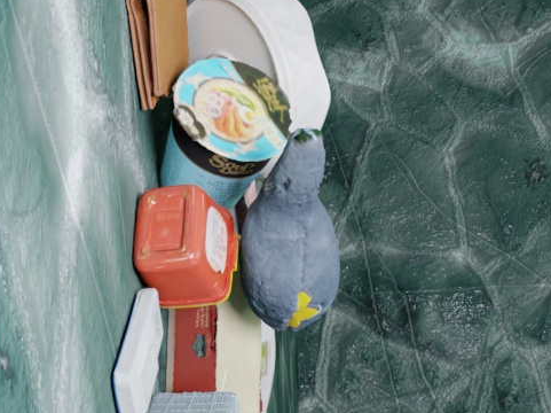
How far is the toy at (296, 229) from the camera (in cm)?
95.4
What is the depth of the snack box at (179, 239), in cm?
89.6
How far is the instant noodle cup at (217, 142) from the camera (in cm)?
95.6
